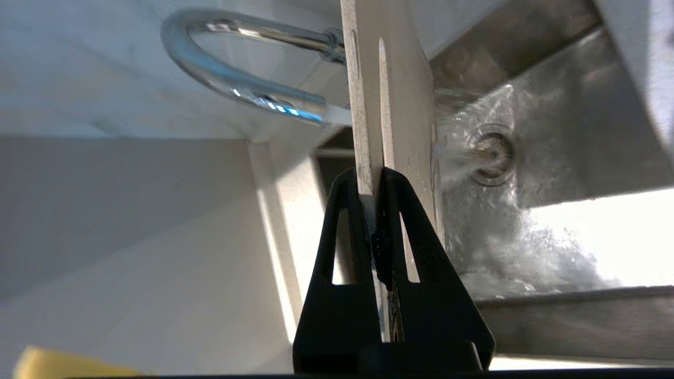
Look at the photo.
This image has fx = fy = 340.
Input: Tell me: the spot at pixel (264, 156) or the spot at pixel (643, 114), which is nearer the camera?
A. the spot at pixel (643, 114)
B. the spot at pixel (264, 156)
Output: A. the spot at pixel (643, 114)
